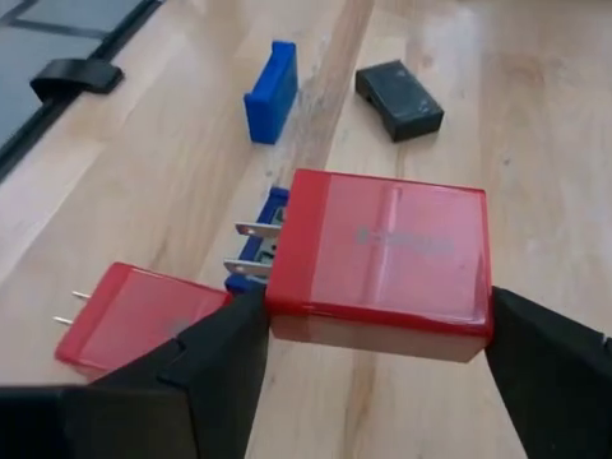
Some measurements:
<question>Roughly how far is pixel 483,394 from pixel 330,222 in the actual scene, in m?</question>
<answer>0.118 m</answer>
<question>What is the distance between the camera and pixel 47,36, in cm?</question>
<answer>192.1 cm</answer>
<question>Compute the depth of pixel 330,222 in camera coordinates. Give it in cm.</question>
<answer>10.8 cm</answer>
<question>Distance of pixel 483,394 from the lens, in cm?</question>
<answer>17.0 cm</answer>
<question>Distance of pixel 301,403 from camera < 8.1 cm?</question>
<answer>No</answer>
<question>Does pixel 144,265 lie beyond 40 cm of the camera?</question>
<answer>No</answer>
